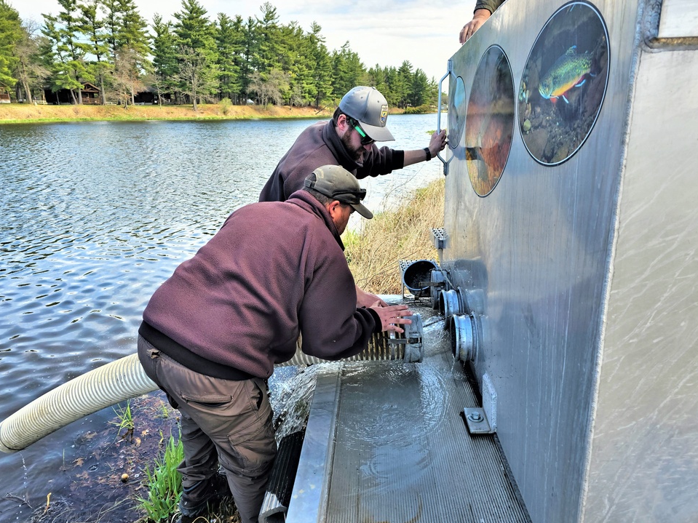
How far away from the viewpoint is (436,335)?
12.0 feet

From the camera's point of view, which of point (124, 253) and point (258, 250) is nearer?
point (258, 250)

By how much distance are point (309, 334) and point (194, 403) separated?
0.66 meters

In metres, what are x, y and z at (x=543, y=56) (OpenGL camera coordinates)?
(0.70, 0.74, -1.80)

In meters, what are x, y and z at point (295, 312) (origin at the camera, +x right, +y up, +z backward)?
(-0.26, -0.25, -2.44)

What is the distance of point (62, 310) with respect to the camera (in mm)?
7880

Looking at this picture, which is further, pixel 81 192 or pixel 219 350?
pixel 81 192

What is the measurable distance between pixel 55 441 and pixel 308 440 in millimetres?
3632

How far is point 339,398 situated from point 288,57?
6386 cm

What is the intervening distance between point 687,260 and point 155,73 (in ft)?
197

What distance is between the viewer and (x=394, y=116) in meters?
56.5

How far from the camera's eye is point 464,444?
255 centimetres

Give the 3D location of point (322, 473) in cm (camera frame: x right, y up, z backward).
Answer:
(-12, -99, -233)

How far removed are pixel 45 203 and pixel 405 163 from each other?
1239cm

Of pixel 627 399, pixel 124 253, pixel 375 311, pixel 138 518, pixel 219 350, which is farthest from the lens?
pixel 124 253

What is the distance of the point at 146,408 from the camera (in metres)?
5.24

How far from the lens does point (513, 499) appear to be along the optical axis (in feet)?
7.16

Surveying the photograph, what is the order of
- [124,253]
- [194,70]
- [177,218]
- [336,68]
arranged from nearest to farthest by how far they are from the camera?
[124,253]
[177,218]
[194,70]
[336,68]

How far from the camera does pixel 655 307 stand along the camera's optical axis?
135 cm

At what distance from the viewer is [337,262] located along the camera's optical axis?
249 cm

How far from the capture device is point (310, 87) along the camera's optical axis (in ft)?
204

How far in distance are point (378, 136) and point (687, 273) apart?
2.78 meters

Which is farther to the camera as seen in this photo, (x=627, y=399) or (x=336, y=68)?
(x=336, y=68)
